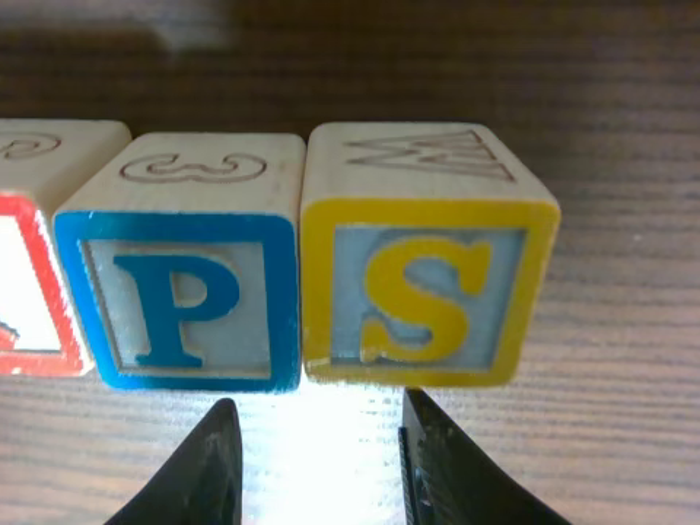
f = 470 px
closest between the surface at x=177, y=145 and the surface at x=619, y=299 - The surface at x=177, y=145.
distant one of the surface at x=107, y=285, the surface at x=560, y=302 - The surface at x=560, y=302.
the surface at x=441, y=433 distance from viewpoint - 7.5 centimetres.
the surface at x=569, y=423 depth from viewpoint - 11.8 centimetres.
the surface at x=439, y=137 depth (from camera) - 7.3 centimetres.
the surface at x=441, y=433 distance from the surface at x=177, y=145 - 6.1 centimetres.
